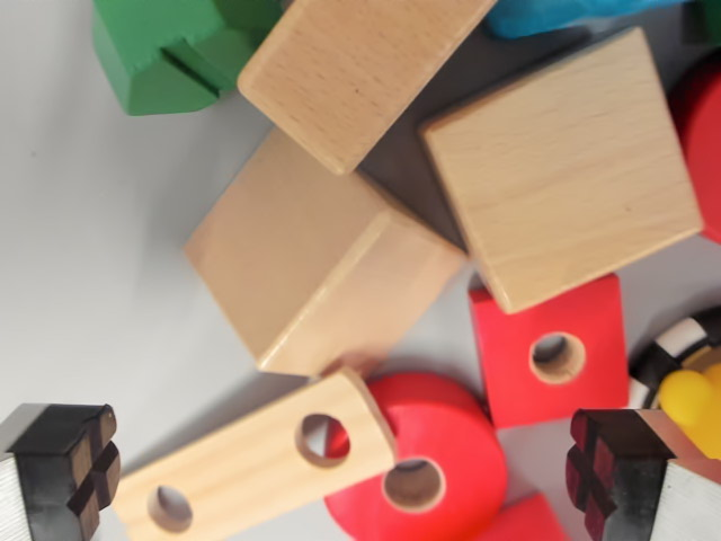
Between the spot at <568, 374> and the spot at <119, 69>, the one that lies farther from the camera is the spot at <568, 374>.
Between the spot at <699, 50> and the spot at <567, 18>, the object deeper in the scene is the spot at <699, 50>.
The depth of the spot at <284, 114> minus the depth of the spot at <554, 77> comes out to -2 cm.
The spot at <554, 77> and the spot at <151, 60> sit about 7 cm from each other.
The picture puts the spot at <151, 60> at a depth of 10 cm.
